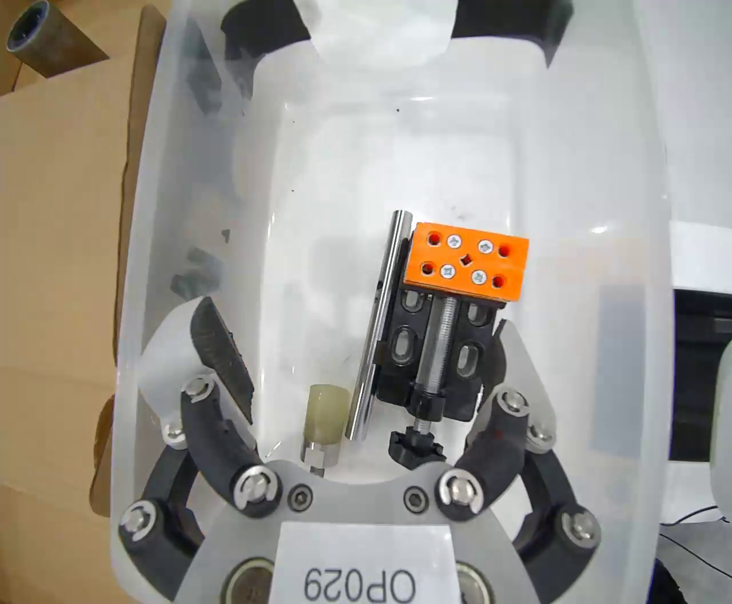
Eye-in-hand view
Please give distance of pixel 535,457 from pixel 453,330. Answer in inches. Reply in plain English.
The straight-line distance between pixel 535,457 and pixel 453,330 is 2.6 in.

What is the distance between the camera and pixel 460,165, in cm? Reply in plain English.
The estimated depth of pixel 460,165 from the camera is 18.6 cm.

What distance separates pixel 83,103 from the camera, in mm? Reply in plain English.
Looking through the camera, pixel 83,103 is about 160 mm away.

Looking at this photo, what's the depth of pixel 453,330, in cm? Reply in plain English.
The distance between the lens and pixel 453,330 is 13.3 cm.

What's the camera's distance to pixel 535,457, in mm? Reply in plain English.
Seen from the camera, pixel 535,457 lies at a depth of 76 mm.

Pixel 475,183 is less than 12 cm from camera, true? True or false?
False.

